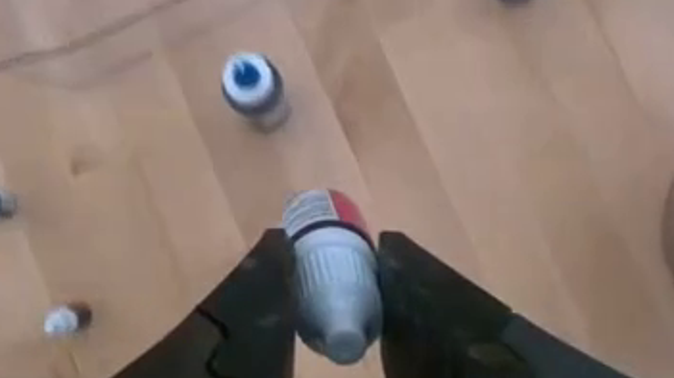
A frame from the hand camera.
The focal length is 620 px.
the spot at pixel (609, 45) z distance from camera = 44 cm
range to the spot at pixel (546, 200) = 43 cm
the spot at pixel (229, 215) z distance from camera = 43 cm
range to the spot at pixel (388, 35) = 44 cm
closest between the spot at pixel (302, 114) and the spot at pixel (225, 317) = The spot at pixel (225, 317)
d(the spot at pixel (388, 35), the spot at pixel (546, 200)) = 16 cm
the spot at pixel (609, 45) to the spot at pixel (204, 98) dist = 28 cm
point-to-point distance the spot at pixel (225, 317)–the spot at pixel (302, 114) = 37 cm
